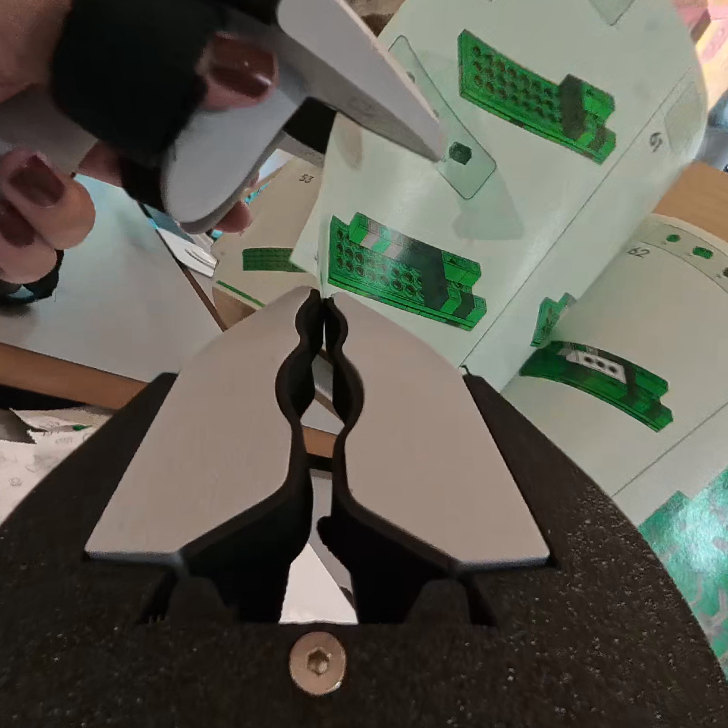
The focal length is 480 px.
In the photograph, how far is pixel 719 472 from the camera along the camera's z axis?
0.209 meters

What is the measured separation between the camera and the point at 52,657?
0.171 feet

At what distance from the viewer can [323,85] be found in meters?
0.107

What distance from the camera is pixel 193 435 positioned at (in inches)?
3.13

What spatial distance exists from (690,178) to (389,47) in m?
0.222

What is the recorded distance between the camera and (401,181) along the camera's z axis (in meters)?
0.136

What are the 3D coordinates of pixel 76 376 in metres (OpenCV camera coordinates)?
(-0.223, 0.008, 0.349)

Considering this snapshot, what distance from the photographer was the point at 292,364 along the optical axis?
97mm

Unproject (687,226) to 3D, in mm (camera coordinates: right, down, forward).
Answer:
(161, -71, 255)

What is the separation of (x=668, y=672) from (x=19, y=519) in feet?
0.270

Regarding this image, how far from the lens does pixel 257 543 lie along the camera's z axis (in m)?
0.069

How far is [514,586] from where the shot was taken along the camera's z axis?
0.065 meters

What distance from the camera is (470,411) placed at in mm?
89

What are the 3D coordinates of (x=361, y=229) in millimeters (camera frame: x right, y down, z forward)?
(-2, -39, 135)
